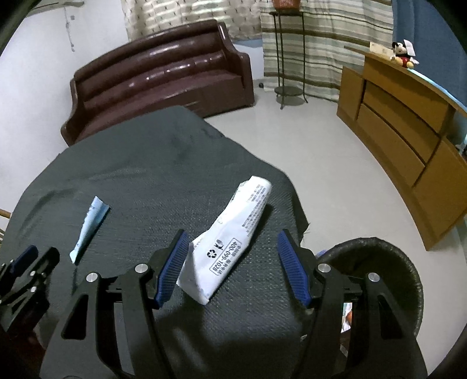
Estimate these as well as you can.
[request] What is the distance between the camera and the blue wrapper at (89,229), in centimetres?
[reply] The blue wrapper at (89,229) lies at roughly 14.9cm from the camera.
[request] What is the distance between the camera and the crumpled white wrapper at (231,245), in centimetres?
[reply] The crumpled white wrapper at (231,245) lies at roughly 11.4cm from the camera.
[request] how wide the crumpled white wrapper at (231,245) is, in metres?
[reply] The breadth of the crumpled white wrapper at (231,245) is about 0.028m.
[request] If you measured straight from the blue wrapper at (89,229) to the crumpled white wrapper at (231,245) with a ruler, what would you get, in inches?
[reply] From the blue wrapper at (89,229) to the crumpled white wrapper at (231,245) it is 6.4in.
